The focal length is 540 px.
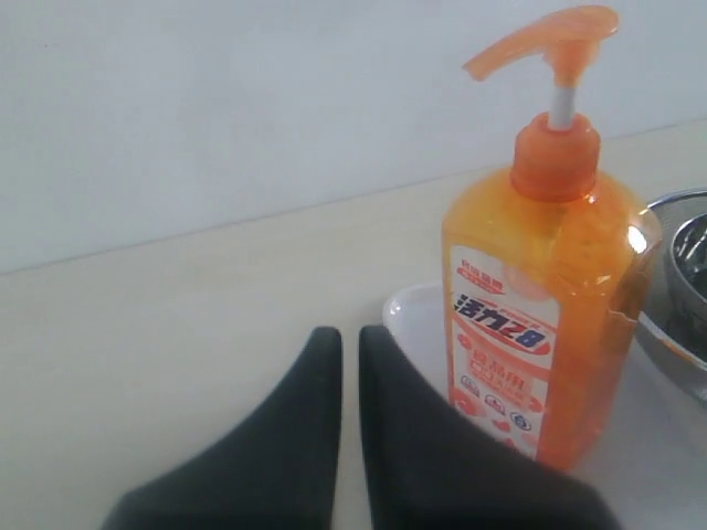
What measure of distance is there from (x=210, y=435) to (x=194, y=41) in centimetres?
35.1

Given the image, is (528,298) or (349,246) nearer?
(528,298)

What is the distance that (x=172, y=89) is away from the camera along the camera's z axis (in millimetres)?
536

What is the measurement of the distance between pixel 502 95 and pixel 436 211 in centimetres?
14.8

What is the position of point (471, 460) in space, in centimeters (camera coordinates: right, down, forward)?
(1.6, 2.9, 7.1)

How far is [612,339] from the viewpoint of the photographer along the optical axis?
0.276 m

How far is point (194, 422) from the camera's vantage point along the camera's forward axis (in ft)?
1.475

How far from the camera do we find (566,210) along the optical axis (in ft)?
0.804

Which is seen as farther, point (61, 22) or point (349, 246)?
point (349, 246)

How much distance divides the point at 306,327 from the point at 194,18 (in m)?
0.302

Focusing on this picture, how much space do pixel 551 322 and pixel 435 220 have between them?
0.372 meters

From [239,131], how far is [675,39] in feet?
1.615

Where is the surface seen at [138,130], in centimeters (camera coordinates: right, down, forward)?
(-21.6, -11.1, 55.7)

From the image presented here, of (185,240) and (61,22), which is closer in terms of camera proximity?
(61,22)

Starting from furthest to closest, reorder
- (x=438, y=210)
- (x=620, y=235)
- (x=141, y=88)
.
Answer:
(x=438, y=210) > (x=141, y=88) > (x=620, y=235)

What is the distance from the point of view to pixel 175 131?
565 mm

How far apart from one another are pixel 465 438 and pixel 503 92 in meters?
0.589

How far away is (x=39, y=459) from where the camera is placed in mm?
441

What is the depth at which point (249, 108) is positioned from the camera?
0.565 m

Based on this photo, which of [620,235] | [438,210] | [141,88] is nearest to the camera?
[620,235]

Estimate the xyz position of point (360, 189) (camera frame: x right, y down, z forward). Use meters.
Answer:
(0.011, -0.062, 0.661)

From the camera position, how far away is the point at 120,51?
0.504m

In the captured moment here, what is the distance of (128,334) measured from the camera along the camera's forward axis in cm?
53.8
